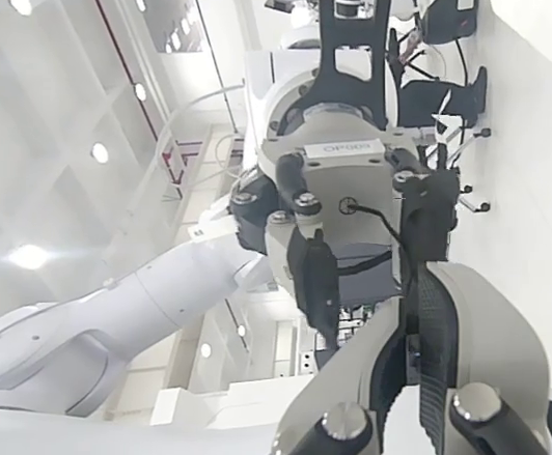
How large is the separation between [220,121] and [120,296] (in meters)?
6.79

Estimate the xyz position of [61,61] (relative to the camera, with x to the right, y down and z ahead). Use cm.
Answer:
(-232.4, -187.0, 680.6)

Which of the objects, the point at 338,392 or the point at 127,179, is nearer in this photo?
the point at 338,392

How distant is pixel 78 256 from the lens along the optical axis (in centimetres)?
646.6

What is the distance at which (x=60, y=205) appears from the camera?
6433 mm

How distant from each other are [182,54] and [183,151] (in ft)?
4.18

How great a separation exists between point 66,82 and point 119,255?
83.77 inches

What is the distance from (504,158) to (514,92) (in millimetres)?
369

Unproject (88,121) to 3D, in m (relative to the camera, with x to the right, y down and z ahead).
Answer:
(-2.123, -1.219, 6.890)

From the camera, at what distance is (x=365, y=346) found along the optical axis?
0.10 meters

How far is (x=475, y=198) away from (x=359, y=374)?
332.2cm

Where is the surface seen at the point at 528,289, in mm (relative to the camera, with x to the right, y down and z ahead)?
(1322, 319, 2168)

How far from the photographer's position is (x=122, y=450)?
0.41 metres

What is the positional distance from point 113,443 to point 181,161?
23.357 feet

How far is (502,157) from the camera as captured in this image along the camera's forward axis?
2.48m

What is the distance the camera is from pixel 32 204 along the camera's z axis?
6.07 metres

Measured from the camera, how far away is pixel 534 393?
8.2 cm

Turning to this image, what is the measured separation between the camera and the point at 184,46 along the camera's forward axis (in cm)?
722.8

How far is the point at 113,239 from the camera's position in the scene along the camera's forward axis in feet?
22.25
